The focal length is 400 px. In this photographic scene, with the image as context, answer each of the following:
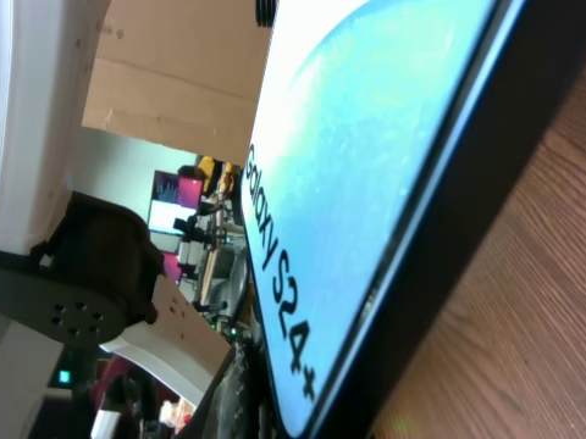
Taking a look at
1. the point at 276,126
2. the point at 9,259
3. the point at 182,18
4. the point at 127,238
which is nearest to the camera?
the point at 276,126

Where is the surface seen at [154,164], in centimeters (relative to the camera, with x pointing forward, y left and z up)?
(336.4, 119.6, 47.9)

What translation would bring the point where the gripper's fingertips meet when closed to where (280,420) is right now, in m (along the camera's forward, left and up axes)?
(-0.036, -0.002, 0.004)

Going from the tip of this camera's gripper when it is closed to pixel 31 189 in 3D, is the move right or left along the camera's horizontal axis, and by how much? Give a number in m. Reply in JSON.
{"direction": "left", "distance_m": 0.143}

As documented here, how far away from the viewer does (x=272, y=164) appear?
3.26 inches

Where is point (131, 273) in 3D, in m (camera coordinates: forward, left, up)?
(0.277, 0.115, -0.039)

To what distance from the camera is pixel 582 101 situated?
295mm

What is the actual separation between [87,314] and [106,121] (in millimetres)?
648

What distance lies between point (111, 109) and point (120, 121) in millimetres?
28

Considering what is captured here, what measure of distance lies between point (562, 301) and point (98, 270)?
31.5 centimetres

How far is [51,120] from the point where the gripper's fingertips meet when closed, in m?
0.182

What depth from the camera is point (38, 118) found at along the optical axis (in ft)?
0.639

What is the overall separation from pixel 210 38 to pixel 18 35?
61.7 cm

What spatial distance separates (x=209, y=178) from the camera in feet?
11.153

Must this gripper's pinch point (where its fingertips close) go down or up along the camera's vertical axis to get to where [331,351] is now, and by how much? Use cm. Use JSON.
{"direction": "up", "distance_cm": 1.9}

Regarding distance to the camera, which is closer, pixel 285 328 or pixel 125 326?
pixel 285 328

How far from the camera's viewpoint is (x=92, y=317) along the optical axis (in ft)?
0.838

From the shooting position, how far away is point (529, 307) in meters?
0.301

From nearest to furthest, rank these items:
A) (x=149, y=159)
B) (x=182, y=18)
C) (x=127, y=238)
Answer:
(x=127, y=238) < (x=182, y=18) < (x=149, y=159)

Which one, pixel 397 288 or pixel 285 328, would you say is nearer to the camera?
pixel 397 288

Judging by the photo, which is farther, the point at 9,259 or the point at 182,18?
the point at 182,18

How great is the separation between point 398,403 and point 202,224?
2809 millimetres

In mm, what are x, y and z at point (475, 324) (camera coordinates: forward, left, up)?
(348, -158, -92)

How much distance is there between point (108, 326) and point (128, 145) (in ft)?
11.033

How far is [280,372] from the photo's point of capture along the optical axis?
0.061m

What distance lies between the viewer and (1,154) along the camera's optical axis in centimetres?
20.0

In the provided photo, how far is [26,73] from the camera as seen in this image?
0.181m
